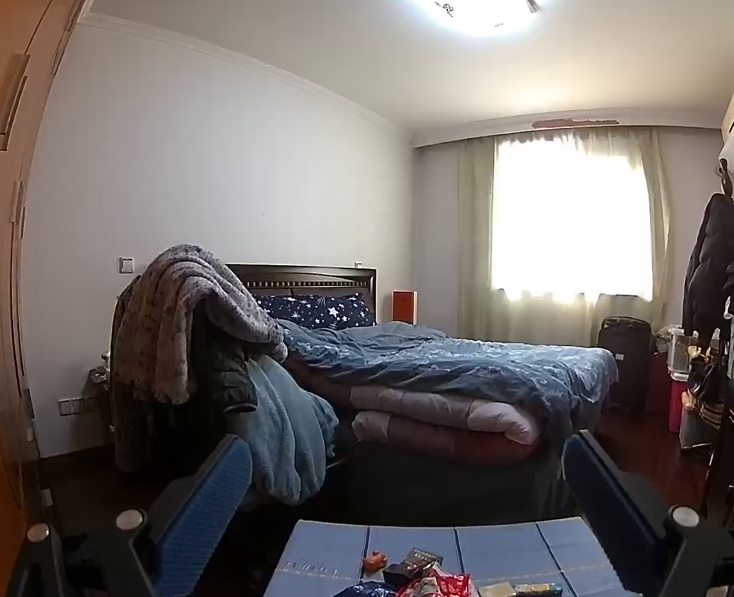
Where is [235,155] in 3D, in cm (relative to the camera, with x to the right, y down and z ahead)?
(-92.4, -99.4, 244.1)

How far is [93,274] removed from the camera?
5.681ft

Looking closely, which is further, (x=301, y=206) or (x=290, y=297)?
(x=301, y=206)

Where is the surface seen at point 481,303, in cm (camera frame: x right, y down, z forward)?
(109.8, 3.8, 357.9)

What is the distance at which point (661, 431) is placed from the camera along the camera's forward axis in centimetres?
200.0

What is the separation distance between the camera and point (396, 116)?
360.8 cm

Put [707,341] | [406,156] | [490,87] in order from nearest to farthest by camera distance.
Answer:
[707,341] → [490,87] → [406,156]

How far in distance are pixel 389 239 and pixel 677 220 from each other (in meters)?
2.722

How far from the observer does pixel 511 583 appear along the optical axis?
0.446 meters

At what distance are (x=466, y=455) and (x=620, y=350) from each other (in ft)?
7.681

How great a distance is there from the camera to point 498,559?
51.5 centimetres

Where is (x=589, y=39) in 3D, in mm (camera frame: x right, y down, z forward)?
(1345, -1709, 1741)

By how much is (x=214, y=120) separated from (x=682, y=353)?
3.543 m

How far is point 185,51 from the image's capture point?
200.2 cm

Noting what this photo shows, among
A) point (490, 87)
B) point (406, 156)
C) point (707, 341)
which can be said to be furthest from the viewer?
point (406, 156)

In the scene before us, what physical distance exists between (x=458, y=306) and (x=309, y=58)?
2648 millimetres

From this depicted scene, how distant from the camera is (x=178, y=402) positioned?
74.2 centimetres

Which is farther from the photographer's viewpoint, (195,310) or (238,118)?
(238,118)

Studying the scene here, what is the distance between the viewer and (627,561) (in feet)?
0.200

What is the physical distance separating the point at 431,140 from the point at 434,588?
4076 mm

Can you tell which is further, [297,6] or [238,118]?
[238,118]

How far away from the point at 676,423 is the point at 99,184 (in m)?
3.976

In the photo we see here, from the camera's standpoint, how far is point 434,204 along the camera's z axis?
392.0cm
